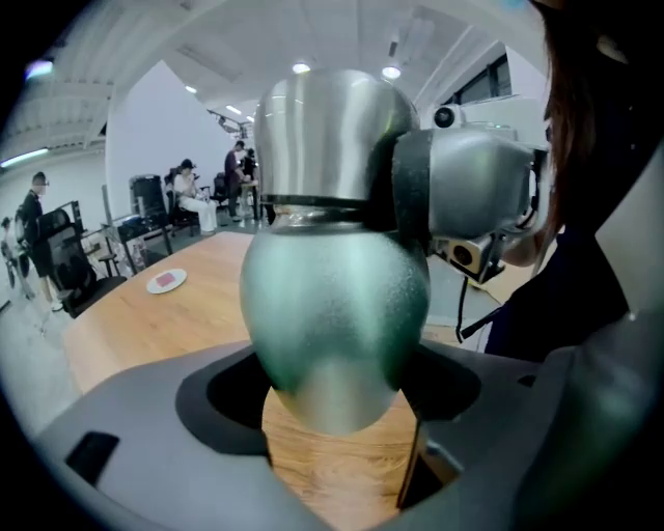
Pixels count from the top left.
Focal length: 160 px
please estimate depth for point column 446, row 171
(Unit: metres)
roughly 0.033 metres
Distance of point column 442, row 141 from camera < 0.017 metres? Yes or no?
no
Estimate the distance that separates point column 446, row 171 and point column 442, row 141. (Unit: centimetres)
roughly 1.0 centimetres
